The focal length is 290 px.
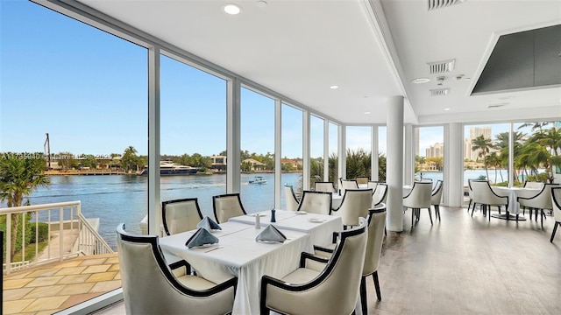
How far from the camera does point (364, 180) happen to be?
30.3ft

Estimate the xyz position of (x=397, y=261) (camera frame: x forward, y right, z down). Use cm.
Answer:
(405, 161, 143)

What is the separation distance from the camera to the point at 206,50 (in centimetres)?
358

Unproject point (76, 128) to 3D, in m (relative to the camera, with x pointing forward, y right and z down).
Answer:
(2.89, -2.00, -0.29)

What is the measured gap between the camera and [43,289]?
119 inches

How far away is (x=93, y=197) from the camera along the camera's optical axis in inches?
119

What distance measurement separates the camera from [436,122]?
9188 mm

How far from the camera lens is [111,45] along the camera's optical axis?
3.19m

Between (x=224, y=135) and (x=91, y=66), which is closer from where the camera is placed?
(x=91, y=66)

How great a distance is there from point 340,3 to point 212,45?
63.5 inches

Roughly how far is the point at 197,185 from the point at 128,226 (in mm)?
1104

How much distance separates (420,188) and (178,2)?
592 centimetres

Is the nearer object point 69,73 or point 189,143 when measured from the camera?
point 69,73

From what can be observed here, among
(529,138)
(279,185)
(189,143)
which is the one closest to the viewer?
(189,143)

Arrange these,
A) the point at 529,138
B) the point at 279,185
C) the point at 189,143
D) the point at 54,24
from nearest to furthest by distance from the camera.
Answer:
the point at 54,24 → the point at 189,143 → the point at 279,185 → the point at 529,138

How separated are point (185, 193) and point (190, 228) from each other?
2.43 feet

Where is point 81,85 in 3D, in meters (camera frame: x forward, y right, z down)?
(2.93, -1.99, -0.72)

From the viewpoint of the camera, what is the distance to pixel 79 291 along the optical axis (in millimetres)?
3002

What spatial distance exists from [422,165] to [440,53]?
6.57 m

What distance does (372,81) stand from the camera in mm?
4844

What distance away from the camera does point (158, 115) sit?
333cm

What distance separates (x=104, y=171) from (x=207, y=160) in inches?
57.5

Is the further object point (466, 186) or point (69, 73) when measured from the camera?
point (466, 186)
